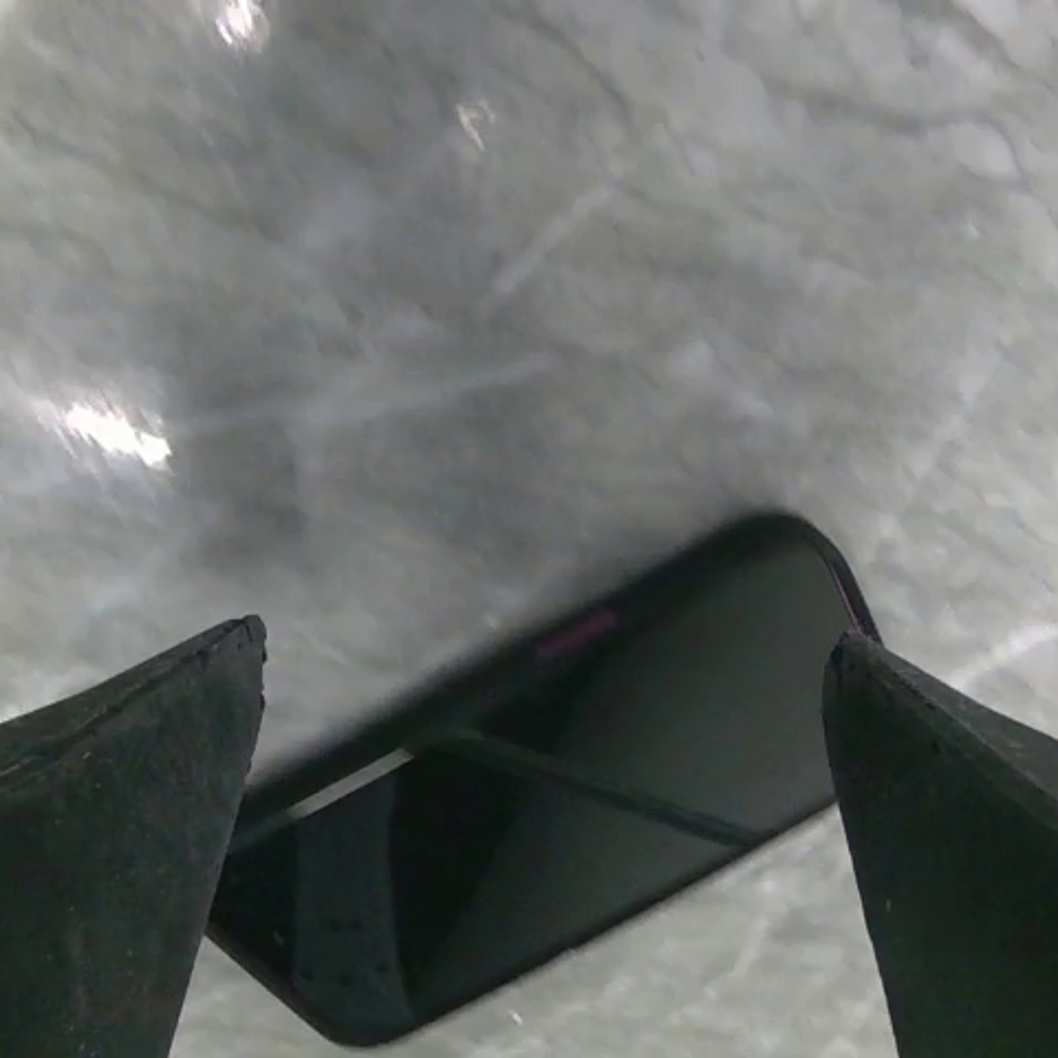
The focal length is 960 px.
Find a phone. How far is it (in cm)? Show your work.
Position in the image: (600, 761)
Opposite edges: (234, 957), (868, 619)
Span in the image = √((868 − 234)² + (957 − 619)²) = 718 px
Physical span ≈ 15.1 cm
Distance = focal length × physical span / span in the image = 960 × 15.1 / 718 = 20.2 cm
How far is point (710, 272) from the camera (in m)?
0.169
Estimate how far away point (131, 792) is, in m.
0.105
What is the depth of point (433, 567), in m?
0.183
